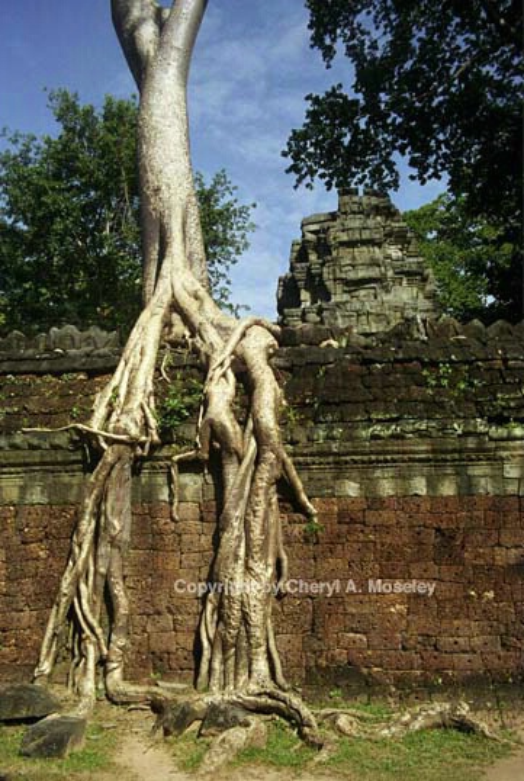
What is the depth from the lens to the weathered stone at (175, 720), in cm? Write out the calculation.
Opposite edges: (155, 712), (205, 712)
Real span across the line of sight ~ 33.1 cm
Apparent span = 205 - 155 = 50 px
Focal length ~ 720 px
Distance = focal length * real span / apparent span = 720 * 33.1 / 50 = 476.6 cm
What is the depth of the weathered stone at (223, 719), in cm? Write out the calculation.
Opposite edges: (199, 728), (249, 715)
Real span across the line of sight ~ 33.6 cm
Apparent span = sqrt((249 - 199)**2 + (728 - 715)**2) = 52 px
Distance = focal length * real span / apparent span = 720 * 33.6 / 52 = 465.2 cm
